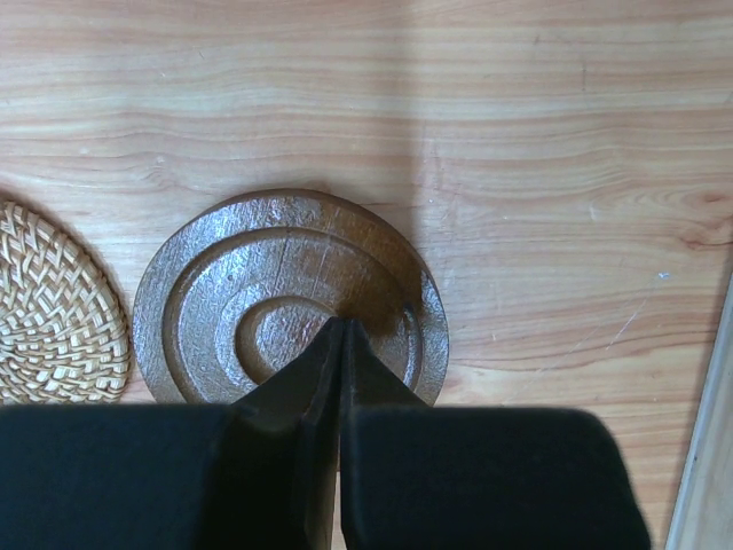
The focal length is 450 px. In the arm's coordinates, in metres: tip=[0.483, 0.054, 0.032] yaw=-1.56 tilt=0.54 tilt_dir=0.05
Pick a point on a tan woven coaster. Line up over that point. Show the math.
Tan woven coaster: pixel (64, 340)
Where the gripper would land: (346, 316)
Offset right in the image ≈ -0.104 m
Offset up in the image ≈ -0.009 m
Image right, in the arm's axes = (cos(yaw), sin(yaw)) = (cos(-1.56), sin(-1.56)) = (0.011, -1.000)
Image up, in the arm's axes = (-sin(yaw), cos(yaw)) = (1.000, 0.011)
Move = offset right × image right + offset up × image up = -0.104 × (0.011, -1.000) + (-0.009) × (1.000, 0.011) = (-0.010, 0.104) m
New position = tip + move = (0.483, 0.054) + (-0.010, 0.104) = (0.473, 0.158) m
Distance to move = √((-0.010)² + 0.104²) = 0.104 m
Lined up to begin with (within 0.02 m)? 0.104 ≥ 0.02, so no
